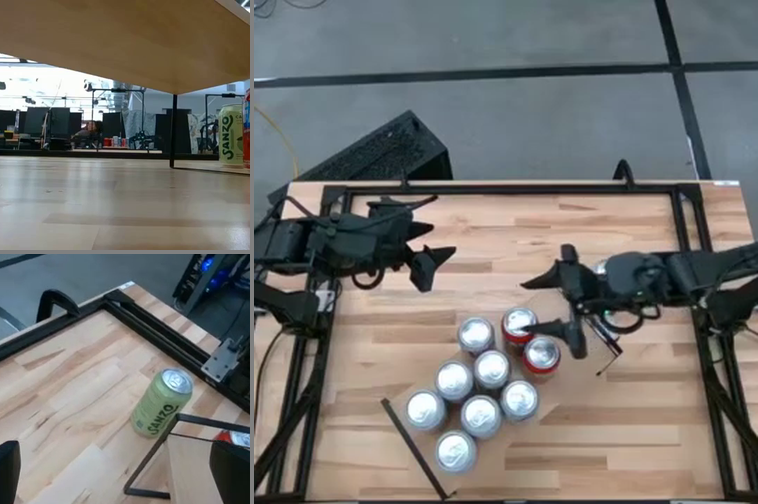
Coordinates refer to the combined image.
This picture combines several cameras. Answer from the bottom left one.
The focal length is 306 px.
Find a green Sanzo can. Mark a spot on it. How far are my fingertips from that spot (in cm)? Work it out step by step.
Where the fingertips would meet: at (116, 455), depth ≈ 11.0 cm
Green Sanzo can: at (163, 404), depth ≈ 48.6 cm
Ahead = object depth − fingertip depth = 48.6 − 11.0 = 37.6 cm
Right of the fingertips ≈ 10.9 cm
Down from the fingertips ≈ -1.6 cm
Total distance = √(ahead² + right² + down²) = √(37.6² + 10.9² + (-1.6)²) = 39.2 cm
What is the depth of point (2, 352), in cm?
56.8
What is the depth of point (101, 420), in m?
0.549
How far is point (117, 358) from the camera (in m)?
0.670
